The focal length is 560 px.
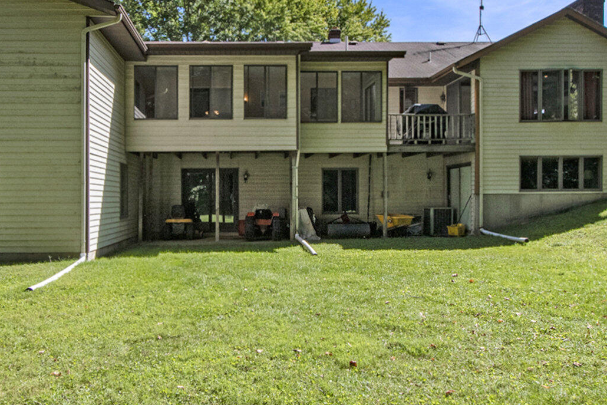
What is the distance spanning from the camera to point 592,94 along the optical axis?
1680 cm

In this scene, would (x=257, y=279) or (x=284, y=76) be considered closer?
(x=257, y=279)

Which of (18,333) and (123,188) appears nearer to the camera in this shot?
(18,333)

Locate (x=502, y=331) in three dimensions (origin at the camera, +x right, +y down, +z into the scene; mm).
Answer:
(2124, 1379, 6308)

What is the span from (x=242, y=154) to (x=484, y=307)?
11.8 meters

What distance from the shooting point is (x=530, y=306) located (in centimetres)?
734

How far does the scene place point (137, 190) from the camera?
16.3 metres

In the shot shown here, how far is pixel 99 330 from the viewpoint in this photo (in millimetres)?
6151

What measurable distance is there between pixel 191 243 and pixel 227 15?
67.7ft

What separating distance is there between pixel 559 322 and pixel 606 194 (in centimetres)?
1165

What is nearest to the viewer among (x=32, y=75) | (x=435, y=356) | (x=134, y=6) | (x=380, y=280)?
(x=435, y=356)

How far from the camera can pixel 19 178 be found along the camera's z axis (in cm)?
1114

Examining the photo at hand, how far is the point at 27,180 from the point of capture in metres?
11.2

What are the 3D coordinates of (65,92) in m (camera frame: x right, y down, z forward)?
(-4.95, -2.27, 11.16)

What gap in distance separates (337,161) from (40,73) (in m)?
9.75

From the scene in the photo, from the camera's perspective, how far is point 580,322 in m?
6.68

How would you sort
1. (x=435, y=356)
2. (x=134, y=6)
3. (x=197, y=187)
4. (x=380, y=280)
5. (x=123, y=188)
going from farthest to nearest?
(x=134, y=6), (x=197, y=187), (x=123, y=188), (x=380, y=280), (x=435, y=356)

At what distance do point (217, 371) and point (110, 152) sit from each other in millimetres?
9421

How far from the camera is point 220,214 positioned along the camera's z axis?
17.3 meters

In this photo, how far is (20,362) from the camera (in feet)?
16.8

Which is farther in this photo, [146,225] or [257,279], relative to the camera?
[146,225]

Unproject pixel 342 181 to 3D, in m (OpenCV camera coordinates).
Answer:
(1.19, -0.72, 18.40)

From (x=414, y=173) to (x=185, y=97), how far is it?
8.41 m
